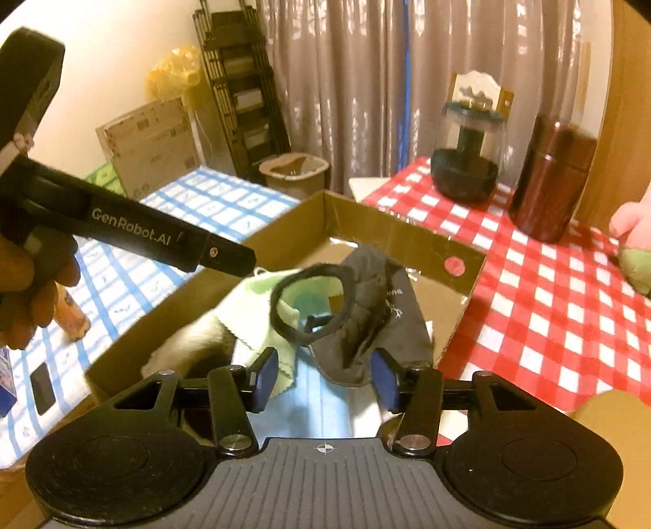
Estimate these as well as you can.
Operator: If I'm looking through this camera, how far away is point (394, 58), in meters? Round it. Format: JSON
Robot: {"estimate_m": 1.17}
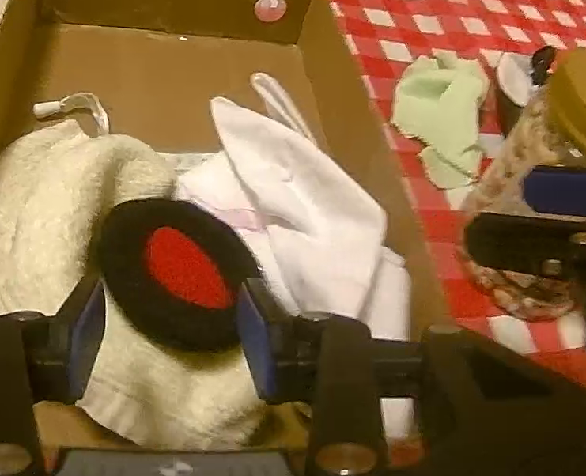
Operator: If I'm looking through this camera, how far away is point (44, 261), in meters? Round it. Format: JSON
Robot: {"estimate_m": 0.22}
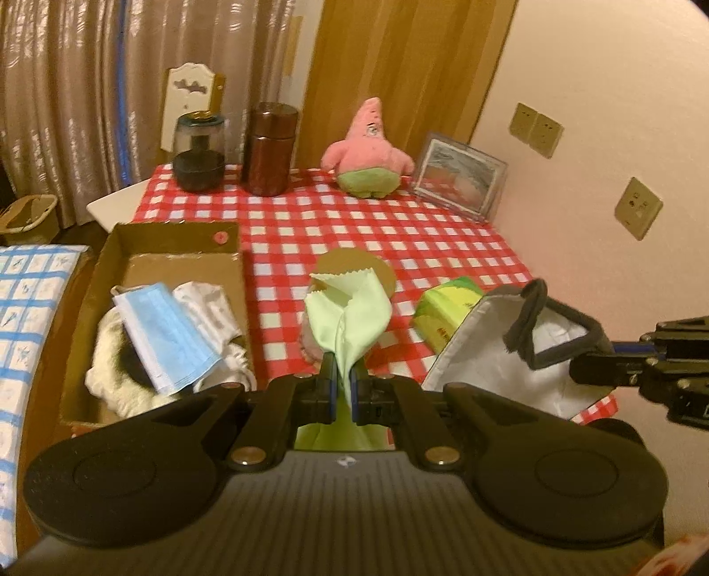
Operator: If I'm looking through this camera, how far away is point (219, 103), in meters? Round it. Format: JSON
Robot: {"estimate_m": 1.01}
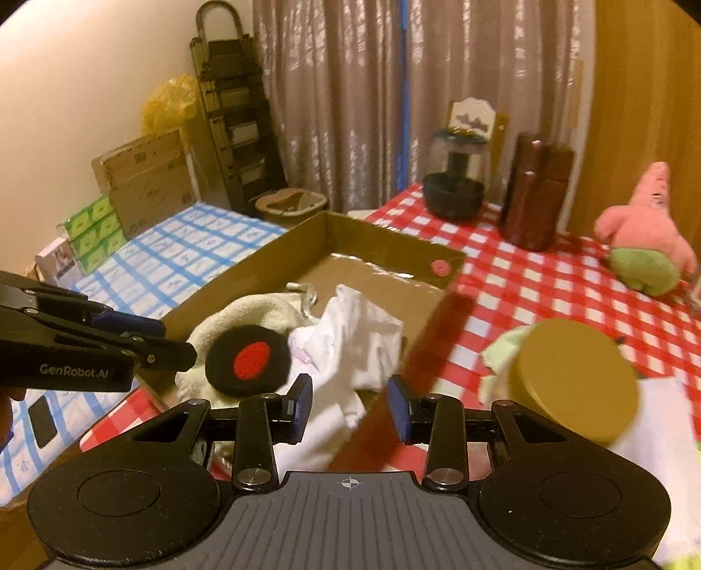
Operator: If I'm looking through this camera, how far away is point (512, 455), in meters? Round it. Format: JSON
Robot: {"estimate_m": 0.06}
